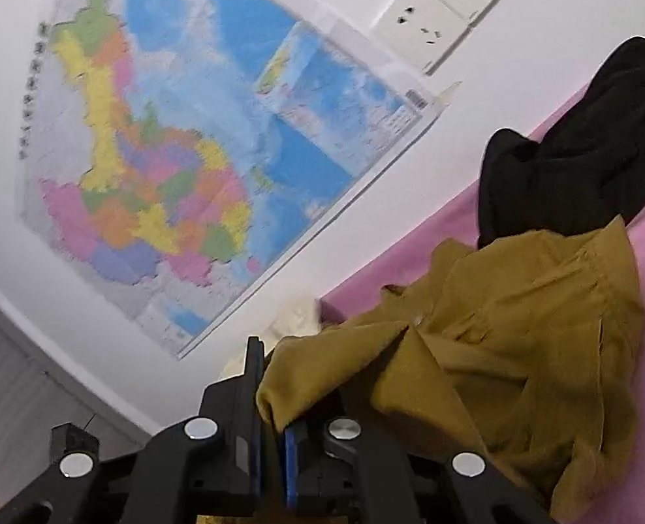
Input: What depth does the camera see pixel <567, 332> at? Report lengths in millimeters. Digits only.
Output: 225
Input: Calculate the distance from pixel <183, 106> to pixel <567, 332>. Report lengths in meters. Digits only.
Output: 0.571
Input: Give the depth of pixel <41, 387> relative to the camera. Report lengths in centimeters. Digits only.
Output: 138.5
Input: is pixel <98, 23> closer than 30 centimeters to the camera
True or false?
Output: False
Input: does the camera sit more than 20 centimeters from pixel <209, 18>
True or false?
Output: True
